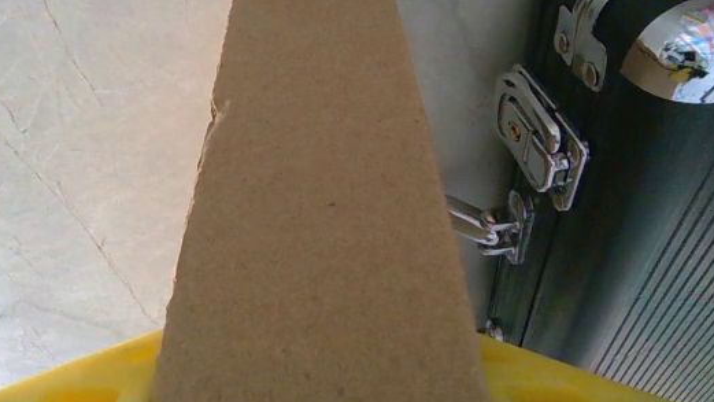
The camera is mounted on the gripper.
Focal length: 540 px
1. Estimate how far the black case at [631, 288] sits to the left or right of the gripper tips. (Unit: mm) A rough figure will do. Format: JSON Positive means right.
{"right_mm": 93}
2. How far the fingers are from the plain brown corrugated cardboard box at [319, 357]? (Unit: mm) A rough figure will do. Format: JSON
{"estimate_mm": 29}
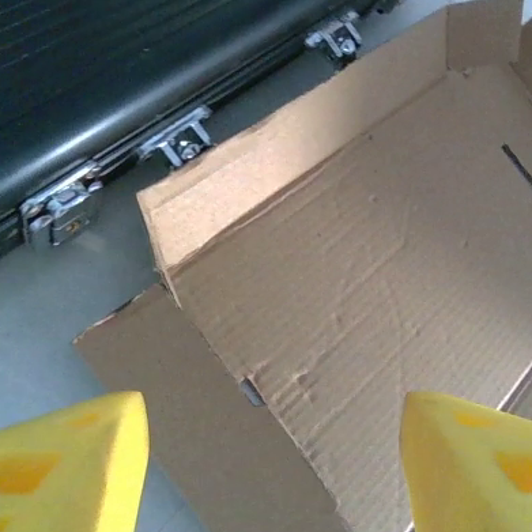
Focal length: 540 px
3. Estimate how far the brown cardboard paper box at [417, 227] sits to the left or right of the gripper tips. (Unit: mm) A rough figure will do. Format: JSON Positive means right.
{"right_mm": 70}
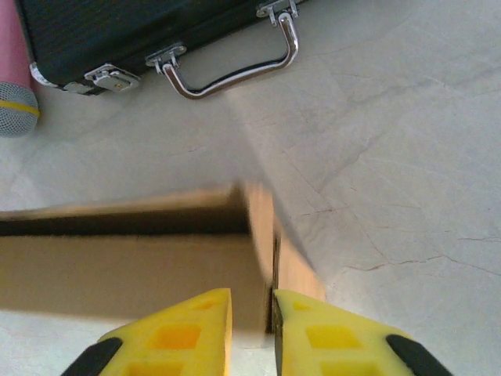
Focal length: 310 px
4. Estimate how far the microphone sits to the left or right of the gripper tips. (Unit: mm) A rough figure will do. Format: JSON Count right as positive.
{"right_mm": -218}
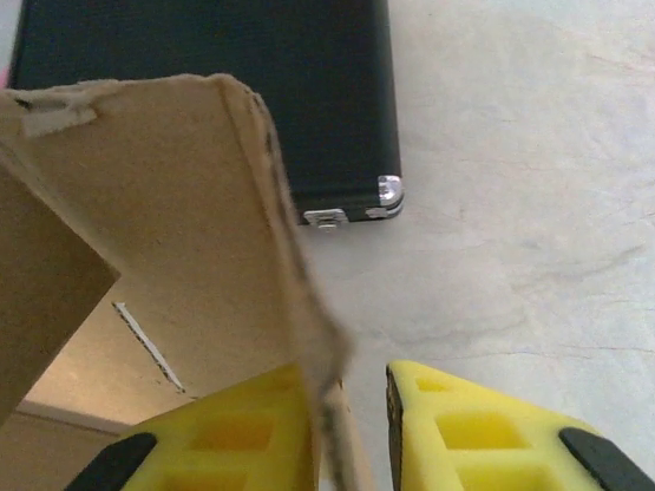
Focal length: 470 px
5. Estimate how far the black case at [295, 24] sits to the left or right of the gripper tips. (Unit: mm) A rough figure will do. Format: JSON Positive means right.
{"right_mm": -39}
